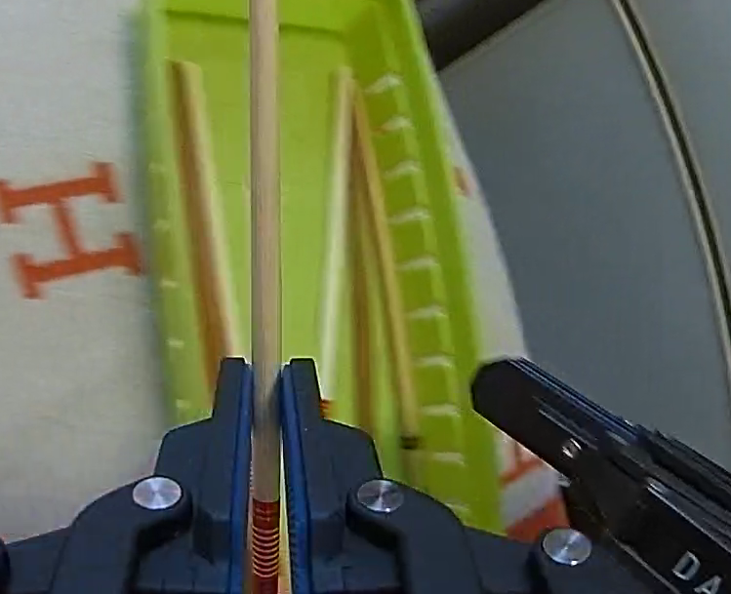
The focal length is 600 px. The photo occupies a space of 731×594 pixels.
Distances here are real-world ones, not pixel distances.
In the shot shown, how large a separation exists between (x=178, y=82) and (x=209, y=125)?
2.2 centimetres

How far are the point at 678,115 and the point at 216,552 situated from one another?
570 millimetres

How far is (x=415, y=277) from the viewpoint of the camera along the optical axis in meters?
0.254

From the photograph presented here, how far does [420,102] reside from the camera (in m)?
0.244

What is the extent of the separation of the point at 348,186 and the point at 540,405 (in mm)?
135

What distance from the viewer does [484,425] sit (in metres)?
0.230

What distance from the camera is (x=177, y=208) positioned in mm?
170

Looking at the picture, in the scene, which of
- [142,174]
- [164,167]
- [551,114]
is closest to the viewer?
[164,167]

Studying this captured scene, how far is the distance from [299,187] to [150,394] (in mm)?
104

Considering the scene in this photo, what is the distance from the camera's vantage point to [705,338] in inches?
21.17

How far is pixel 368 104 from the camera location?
267 millimetres

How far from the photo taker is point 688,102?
0.490 metres

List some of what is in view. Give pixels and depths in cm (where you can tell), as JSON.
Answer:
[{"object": "green tray", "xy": [395, 4], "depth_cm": 24.5}, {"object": "beige cloth", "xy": [24, 72], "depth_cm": 18.8}, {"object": "pale chopstick", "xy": [263, 111]}]

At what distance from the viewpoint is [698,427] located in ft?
1.832

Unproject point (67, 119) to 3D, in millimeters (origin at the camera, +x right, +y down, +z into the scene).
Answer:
(-110, -65, 196)

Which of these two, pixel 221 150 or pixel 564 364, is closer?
pixel 221 150

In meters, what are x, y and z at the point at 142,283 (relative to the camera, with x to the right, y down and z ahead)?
(-0.080, -0.004, 0.206)

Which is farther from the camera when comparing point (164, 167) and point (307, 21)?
point (307, 21)
